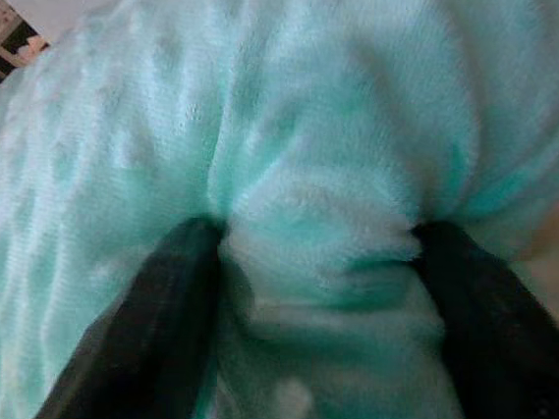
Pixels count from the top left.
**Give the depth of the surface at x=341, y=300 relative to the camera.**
The surface at x=341, y=300 appears at a camera distance of 7.6 cm.

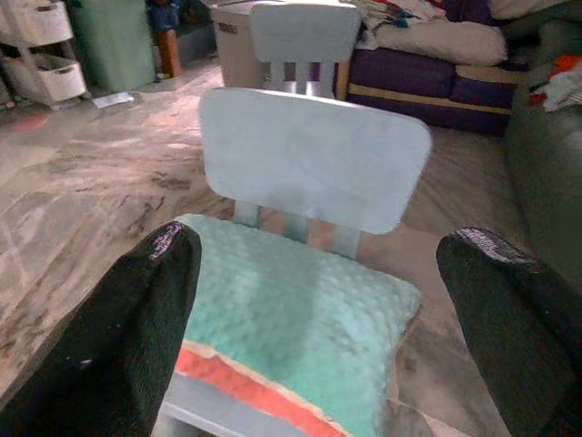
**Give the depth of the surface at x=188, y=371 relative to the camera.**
The surface at x=188, y=371 appears at a camera distance of 52.4 cm.

